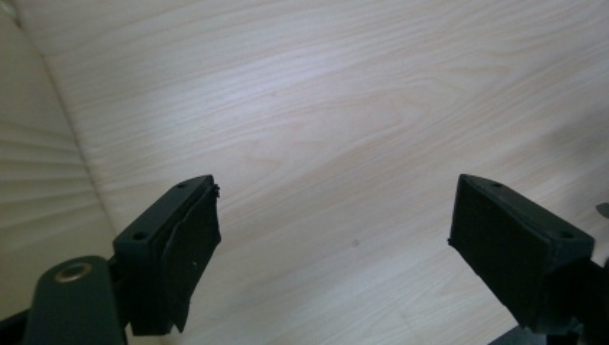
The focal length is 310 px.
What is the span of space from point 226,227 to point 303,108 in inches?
4.32

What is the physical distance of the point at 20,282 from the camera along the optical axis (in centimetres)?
11.4

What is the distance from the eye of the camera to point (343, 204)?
25.9 centimetres

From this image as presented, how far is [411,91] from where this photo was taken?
0.269m

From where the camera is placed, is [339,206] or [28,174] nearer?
[28,174]

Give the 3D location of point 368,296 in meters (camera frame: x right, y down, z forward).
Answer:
(0.055, 0.107, 0.267)

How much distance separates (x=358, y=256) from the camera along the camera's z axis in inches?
10.38

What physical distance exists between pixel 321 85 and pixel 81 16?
0.170 metres

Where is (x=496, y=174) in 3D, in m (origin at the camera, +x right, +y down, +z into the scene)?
(0.182, 0.002, 0.295)

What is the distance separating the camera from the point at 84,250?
0.165 metres

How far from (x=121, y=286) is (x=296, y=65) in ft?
0.690

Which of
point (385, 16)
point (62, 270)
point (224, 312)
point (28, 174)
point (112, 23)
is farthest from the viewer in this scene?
point (385, 16)

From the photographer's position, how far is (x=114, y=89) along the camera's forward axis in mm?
212

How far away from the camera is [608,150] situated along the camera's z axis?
0.328m

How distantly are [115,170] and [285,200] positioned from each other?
0.122 m

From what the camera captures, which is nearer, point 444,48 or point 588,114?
point 444,48

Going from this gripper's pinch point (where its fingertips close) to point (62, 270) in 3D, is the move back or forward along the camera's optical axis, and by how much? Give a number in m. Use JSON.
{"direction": "back", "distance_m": 0.052}

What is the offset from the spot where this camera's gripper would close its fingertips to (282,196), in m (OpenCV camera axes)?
(-0.027, 0.011, 0.132)

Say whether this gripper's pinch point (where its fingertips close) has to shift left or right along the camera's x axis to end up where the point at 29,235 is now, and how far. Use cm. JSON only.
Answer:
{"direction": "left", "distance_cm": 12.3}

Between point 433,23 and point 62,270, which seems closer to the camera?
point 62,270

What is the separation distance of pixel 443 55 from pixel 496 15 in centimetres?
7.0

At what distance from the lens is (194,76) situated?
0.224 m

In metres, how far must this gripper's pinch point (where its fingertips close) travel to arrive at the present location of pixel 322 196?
0.141

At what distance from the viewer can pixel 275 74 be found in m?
0.239

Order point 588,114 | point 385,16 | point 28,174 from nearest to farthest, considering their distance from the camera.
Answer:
1. point 28,174
2. point 385,16
3. point 588,114

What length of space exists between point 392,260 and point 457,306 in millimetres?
84

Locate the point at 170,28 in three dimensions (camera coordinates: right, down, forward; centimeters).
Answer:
(-9.5, -10.2, 21.9)
